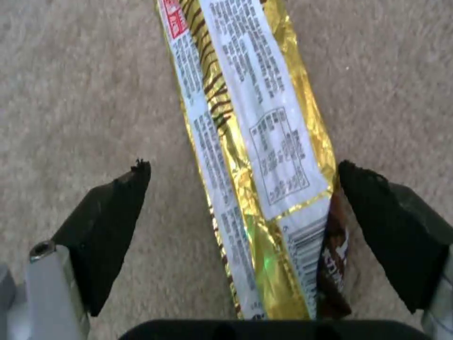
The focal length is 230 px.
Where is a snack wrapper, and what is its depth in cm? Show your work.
Pixel: (258, 137)
Edge pixels: (199, 171), (328, 136)
Apparent size = √((328 − 199)² + (171 − 136)²) = 134 px
Real size ≈ 7.0 cm
Distance from the camera = focal length × real size ÷ apparent size = 230 × 7.0 ÷ 134 = 12.0 cm
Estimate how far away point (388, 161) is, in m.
0.119
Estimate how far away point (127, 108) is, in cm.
14.8
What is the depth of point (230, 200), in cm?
12.3
